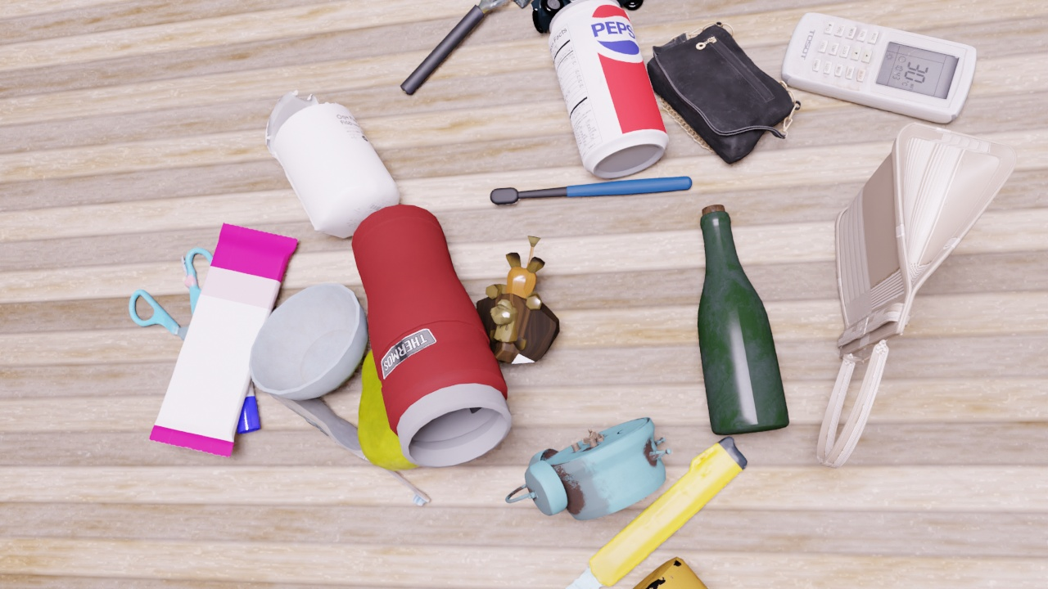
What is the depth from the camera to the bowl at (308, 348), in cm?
62.3
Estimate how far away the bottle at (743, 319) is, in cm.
56.5
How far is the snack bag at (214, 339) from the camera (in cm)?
64.5
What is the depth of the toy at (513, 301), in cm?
59.3
